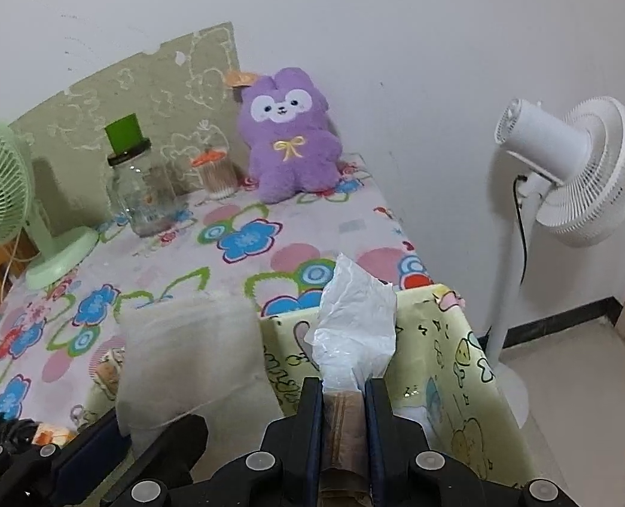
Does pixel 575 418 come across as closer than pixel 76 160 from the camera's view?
No

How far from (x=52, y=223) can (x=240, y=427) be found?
2.450ft

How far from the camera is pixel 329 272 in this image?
0.365 meters

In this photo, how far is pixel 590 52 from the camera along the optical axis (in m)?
0.538

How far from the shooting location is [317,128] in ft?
1.694

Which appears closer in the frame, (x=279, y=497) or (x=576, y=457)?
(x=279, y=497)

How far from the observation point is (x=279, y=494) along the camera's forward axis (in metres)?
0.068

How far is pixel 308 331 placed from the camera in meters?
0.175

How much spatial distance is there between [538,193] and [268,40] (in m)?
0.522

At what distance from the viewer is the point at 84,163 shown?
1.957 ft

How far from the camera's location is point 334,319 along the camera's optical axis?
0.129m

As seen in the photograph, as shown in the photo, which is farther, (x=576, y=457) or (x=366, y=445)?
(x=576, y=457)

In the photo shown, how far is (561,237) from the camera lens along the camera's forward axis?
0.523m

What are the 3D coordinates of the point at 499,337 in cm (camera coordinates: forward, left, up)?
(83.4, -47.5, -20.7)

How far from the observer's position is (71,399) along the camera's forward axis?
0.289 metres

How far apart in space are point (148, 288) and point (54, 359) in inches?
5.91

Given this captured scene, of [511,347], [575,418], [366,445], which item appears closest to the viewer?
[366,445]

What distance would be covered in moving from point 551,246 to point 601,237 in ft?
1.386

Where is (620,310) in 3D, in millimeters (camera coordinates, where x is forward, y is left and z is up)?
(947, -1074, -166)

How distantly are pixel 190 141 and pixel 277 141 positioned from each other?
0.204m

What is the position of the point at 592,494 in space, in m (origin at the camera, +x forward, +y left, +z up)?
(0.580, -0.711, -0.595)

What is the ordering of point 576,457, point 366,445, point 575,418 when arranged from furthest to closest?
point 575,418 → point 576,457 → point 366,445

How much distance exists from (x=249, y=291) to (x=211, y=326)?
8.77 inches
